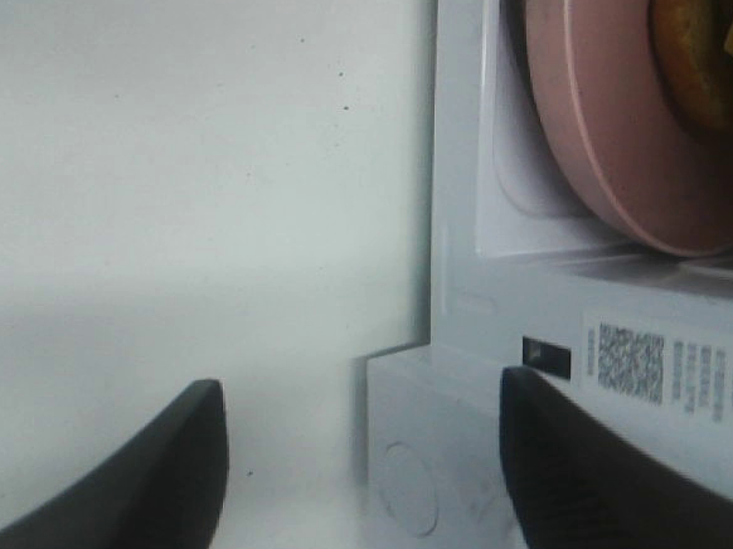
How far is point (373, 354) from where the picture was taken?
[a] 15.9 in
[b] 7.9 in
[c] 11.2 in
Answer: c
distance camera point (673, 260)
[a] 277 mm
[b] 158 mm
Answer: a
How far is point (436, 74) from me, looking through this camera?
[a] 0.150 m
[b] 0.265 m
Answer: b
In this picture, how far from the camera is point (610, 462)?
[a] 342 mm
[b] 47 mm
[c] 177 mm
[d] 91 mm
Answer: d
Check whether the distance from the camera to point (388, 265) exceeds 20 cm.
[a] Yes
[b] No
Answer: a
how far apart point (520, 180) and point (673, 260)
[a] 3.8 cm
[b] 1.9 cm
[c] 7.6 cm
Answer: c
